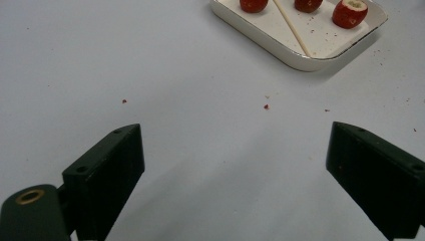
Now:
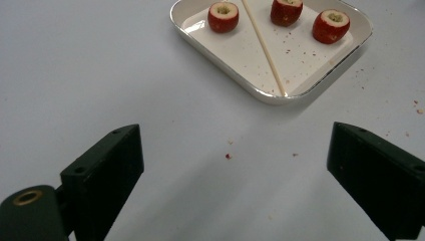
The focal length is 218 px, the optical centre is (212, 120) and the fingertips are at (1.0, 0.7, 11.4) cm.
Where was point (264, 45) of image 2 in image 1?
[290, 24]
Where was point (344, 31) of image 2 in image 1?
[362, 16]
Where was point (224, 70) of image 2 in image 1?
[257, 39]
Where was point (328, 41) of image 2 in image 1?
[347, 25]
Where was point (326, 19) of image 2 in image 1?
[347, 4]
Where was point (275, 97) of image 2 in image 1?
[307, 58]
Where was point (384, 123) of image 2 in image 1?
[403, 91]
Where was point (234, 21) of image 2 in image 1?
[263, 2]
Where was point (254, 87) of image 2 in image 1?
[286, 49]
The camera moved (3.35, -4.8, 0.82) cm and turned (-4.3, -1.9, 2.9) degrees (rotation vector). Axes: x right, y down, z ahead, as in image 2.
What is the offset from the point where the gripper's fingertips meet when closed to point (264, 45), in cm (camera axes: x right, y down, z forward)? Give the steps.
Same point in image 1: (290, 24)
Lens distortion: small
With the camera's turn undone = (290, 24) rotated by (4.3, 1.9, -2.9) degrees = (296, -2)
Shift in y = -2 - 45 = -47 px
Pixels from centre = -2 - 120 = -122 px
Depth = (focal length × move down - pixels from centre × move ahead) / shift = (218 × (-4.8) - (-122) × 0.82) / (-47) = (-1046.4 - (-100.04)) / (-47) = -946.36 / (-47) = 20.1 cm
Right of the camera = (x - centre x) × depth / focal length = (264 - 212) × 20.1 / 218 = 4.8 cm
Down from the camera = (y - centre y) × depth / focal length = (45 - 120) × 20.1 / 218 = -6.9 cm
Offset = (right, down, depth) - fingertips = (4.8, -6.9, 20.1) - (1.0, 0.7, 11.4) = (3.8, -7.6, 8.7) cm
Between the fingers? no
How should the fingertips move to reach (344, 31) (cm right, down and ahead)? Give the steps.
Same point in image 1: (362, 16)
Lens distortion: small
With the camera's turn undone = (362, 16) rotated by (4.3, 1.9, -2.9) degrees = (373, -16)
Shift in y = -16 - 31 = -47 px
Pixels from centre = -16 - 120 = -136 px
Depth = (focal length × move down - pixels from centre × move ahead) / shift = (218 × (-4.8) - (-136) × 0.82) / (-47) = (-1046.4 - (-111.52)) / (-47) = -934.88 / (-47) = 19.9 cm
Right of the camera = (x - centre x) × depth / focal length = (344 - 212) × 19.9 / 218 = 12.0 cm
Down from the camera = (y - centre y) × depth / focal length = (31 - 120) × 19.9 / 218 = -8.1 cm
Offset = (right, down, depth) - fingertips = (12.0, -8.1, 19.9) - (1.0, 0.7, 11.4) = (11.0, -8.8, 8.5) cm
Between the fingers? no
